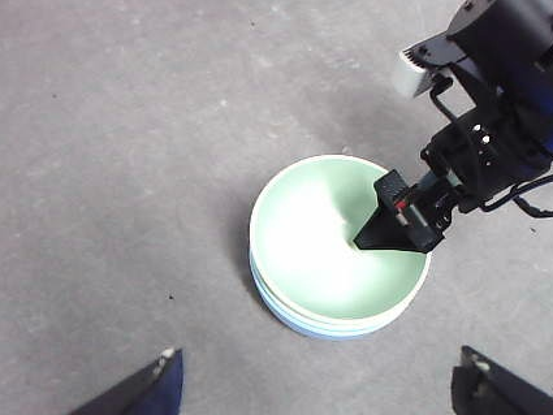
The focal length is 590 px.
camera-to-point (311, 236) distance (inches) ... 20.0
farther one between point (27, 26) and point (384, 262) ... point (27, 26)
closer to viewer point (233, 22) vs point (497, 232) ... point (497, 232)
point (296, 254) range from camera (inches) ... 19.6
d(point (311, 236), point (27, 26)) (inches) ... 14.8
